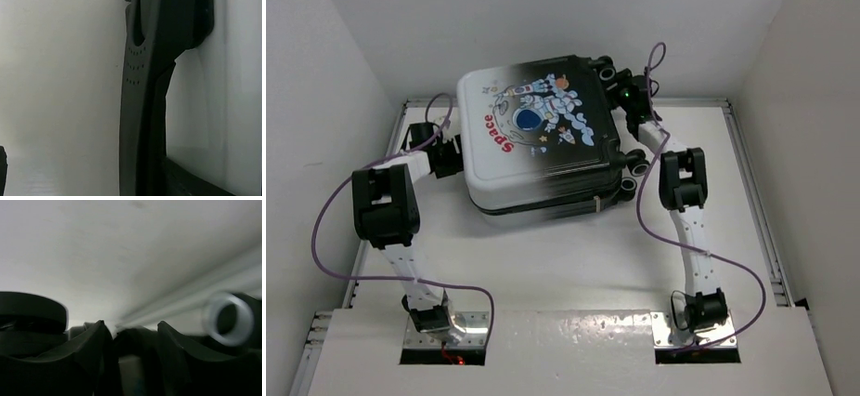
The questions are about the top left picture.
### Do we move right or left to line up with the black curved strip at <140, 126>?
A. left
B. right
B.

